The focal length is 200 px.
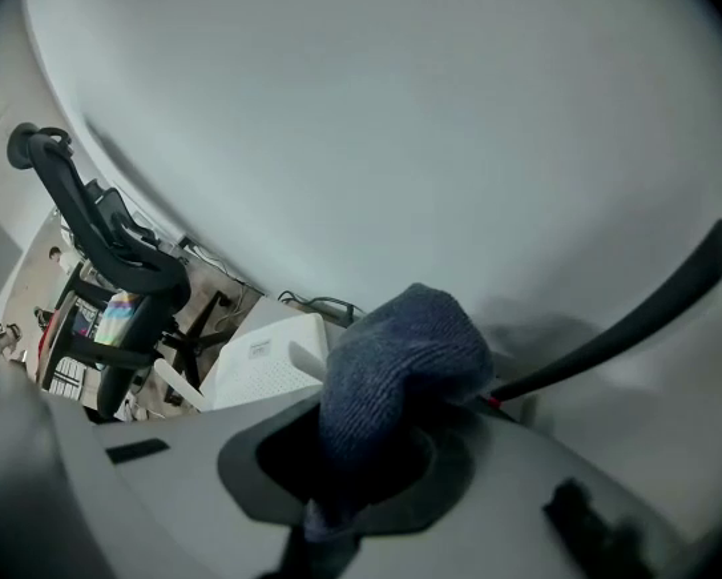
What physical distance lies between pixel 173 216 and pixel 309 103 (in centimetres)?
70.5

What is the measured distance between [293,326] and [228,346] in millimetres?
124

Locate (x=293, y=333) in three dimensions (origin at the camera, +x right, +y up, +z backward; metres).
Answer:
(-0.089, -0.058, -0.253)

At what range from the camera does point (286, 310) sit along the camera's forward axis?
339mm

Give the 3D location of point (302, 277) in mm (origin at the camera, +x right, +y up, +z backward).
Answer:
(-105, 22, -352)

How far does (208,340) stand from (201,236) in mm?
472

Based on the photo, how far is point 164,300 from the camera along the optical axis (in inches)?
18.65

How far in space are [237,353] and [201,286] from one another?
1.321 meters

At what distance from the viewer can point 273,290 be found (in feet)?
2.100

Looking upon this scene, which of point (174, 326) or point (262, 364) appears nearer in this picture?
point (262, 364)

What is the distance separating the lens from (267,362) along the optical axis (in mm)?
235

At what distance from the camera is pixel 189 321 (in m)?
1.056

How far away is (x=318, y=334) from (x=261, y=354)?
0.085 m

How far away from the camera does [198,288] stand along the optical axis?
1.189m

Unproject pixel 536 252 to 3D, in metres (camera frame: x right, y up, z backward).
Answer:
(0.106, 0.022, -0.099)

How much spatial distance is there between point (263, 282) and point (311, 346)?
44.7cm

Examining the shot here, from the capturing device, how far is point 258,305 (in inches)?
14.48

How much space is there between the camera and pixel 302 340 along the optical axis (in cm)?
24.3

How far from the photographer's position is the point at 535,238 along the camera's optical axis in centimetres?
9.3
